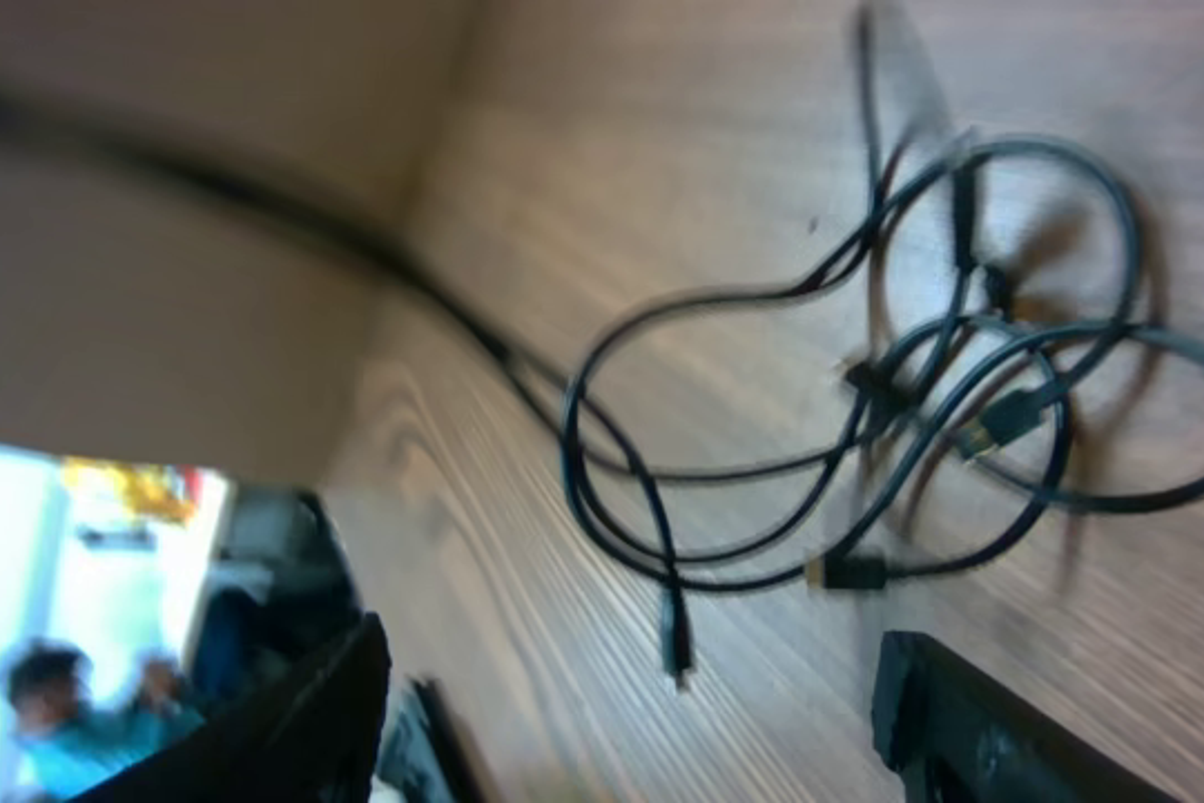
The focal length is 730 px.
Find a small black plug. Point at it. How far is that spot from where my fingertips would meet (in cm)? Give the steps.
Where the fingertips would meet: pixel (640, 665), depth ~ 9.5 cm
Small black plug: pixel (1008, 420), depth ~ 27.8 cm
Ahead = object depth - fingertip depth = 27.8 - 9.5 = 18.3 cm
Right of the fingertips ~ 14.2 cm
Down from the fingertips ~ -2.7 cm
Total distance = sqrt(ahead**2 + right**2 + down**2) = sqrt(18.3**2 + 14.2**2 + (-2.7)**2) = 23.3 cm
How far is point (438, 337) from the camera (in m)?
0.71
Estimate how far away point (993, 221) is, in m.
0.30
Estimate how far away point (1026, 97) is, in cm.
29.2
